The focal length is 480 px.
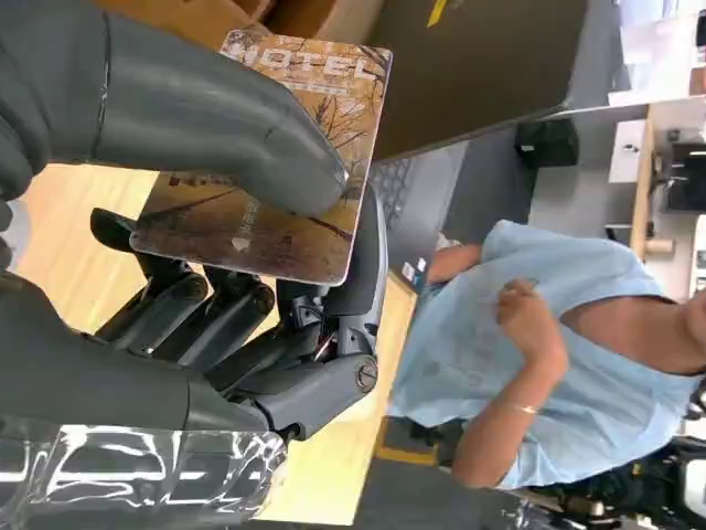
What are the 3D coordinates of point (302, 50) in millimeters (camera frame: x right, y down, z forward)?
(-15, -63, 141)

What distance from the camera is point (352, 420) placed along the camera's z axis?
506 millimetres

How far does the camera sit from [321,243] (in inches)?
4.67

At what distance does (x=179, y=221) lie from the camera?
12.3cm

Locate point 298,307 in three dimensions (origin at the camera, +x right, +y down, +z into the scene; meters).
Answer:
(-0.015, 0.012, 0.131)

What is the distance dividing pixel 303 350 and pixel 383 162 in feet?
0.905

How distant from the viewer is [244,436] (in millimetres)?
91

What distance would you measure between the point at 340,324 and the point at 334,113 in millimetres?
59

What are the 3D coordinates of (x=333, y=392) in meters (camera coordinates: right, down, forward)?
(-0.005, 0.033, 0.122)

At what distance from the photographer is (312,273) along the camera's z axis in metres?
0.116

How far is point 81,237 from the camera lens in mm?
279

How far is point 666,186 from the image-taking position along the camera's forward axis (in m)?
2.370

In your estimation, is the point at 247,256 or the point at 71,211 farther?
the point at 71,211

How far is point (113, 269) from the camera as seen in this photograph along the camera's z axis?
0.297 m

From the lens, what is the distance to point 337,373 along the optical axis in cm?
12.3

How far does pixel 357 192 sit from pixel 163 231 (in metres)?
0.051

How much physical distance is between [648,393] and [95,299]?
2.549 feet

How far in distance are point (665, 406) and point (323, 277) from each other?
2.640 ft
